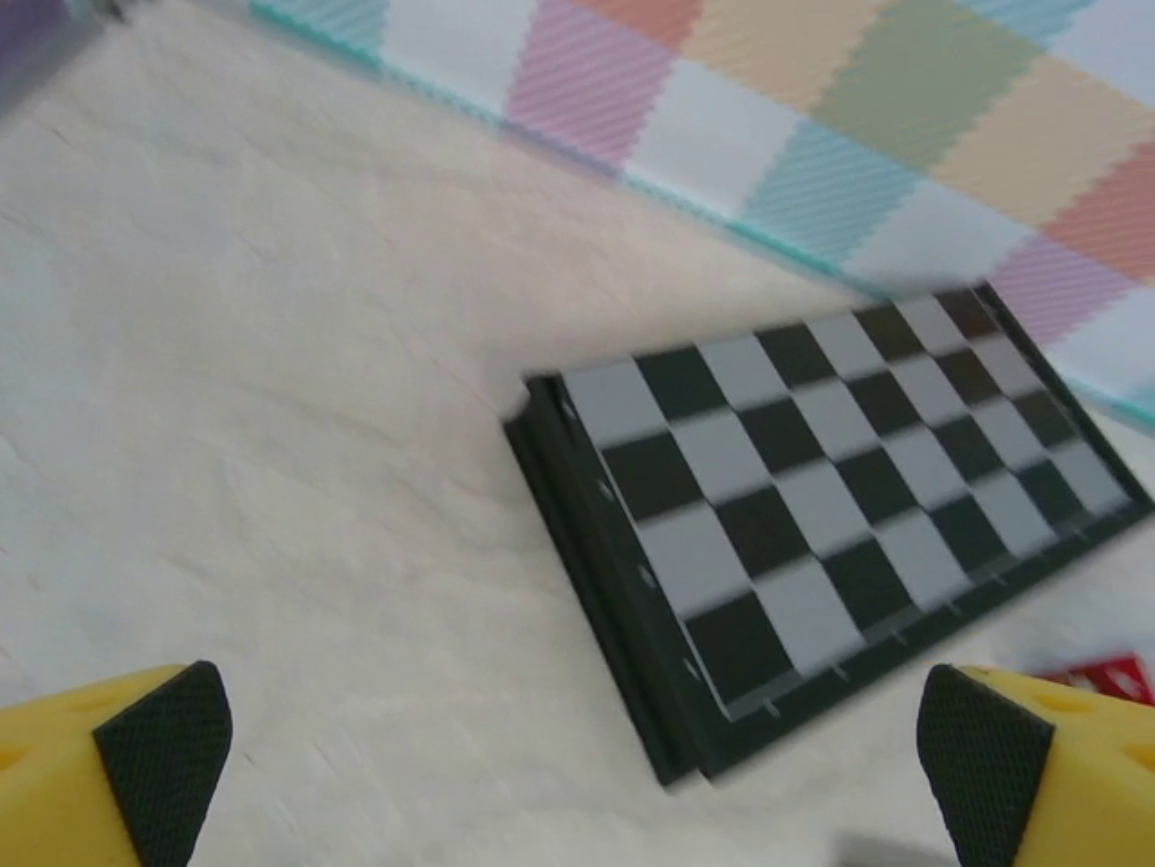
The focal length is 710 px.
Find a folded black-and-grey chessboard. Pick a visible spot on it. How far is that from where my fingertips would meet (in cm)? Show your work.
Where the fingertips would meet: at (573, 704), depth ≈ 9.3 cm
Folded black-and-grey chessboard: at (813, 524), depth ≈ 32.9 cm
Forward = object depth − fingertip depth = 32.9 − 9.3 = 23.6 cm
Right of the fingertips ≈ 11.4 cm
Down from the fingertips ≈ 0.6 cm
Total distance = √(forward² + right² + down²) = √(23.6² + 11.4² + 0.6²) = 26.2 cm
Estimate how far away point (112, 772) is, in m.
0.071
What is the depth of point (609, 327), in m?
0.401
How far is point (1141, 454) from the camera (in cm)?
51.9
